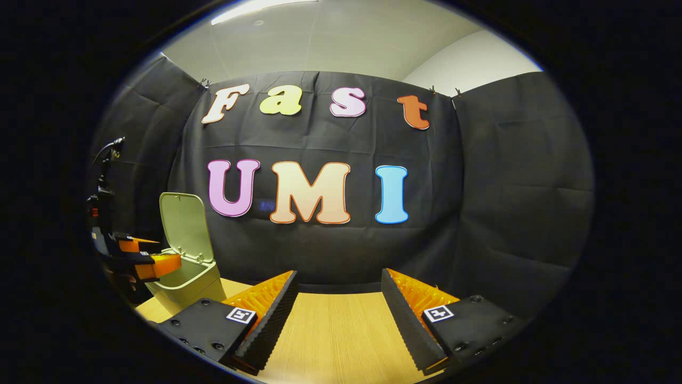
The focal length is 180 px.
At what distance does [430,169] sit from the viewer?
78.7cm

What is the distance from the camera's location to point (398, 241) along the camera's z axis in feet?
2.550

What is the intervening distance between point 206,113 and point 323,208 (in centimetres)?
93.8

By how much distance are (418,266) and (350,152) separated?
0.736 m

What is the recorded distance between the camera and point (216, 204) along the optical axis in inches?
26.75

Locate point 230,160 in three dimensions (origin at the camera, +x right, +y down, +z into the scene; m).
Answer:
(-0.491, -0.256, 0.683)

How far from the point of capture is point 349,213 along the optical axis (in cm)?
74.7

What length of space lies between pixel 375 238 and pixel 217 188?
0.779 meters

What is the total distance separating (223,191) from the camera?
68.2 centimetres

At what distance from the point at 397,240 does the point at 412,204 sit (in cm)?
20.2

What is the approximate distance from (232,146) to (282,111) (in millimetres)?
311

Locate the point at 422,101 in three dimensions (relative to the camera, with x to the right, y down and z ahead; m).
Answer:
(0.520, -0.743, 0.790)

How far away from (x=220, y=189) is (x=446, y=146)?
120.0 cm

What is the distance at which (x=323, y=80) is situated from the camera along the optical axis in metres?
0.742

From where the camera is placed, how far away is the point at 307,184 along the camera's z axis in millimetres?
721

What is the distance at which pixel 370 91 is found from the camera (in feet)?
2.483

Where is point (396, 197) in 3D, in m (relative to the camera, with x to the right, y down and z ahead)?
(0.270, -0.059, 0.767)

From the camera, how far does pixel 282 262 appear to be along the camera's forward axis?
28.82 inches
